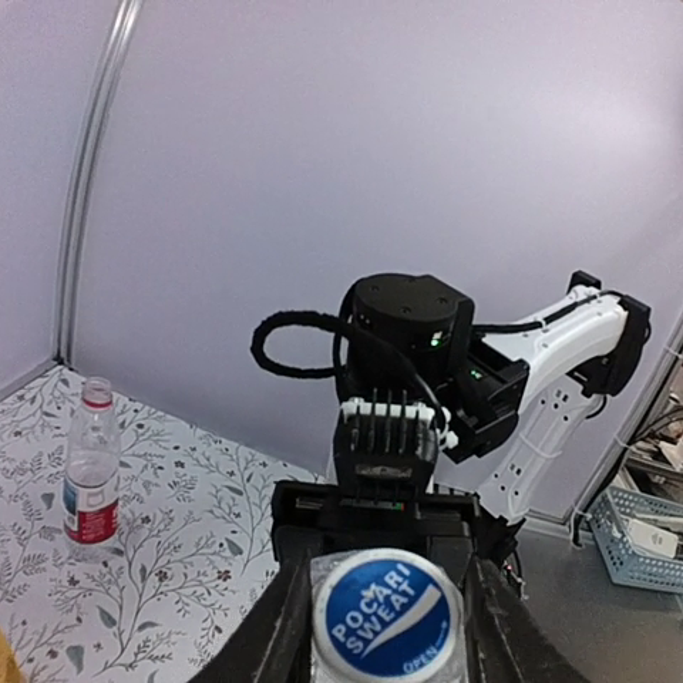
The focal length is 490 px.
> If a tool sits on the left side of the bottle at 94,441 in the camera's view and pushes it sideways, will the bottle at 94,441 move away from the gripper?
no
> Approaching the blue cap at 387,615 to sweep it over to the bottle at 94,441: come at it from the left or right, in camera terms?
right
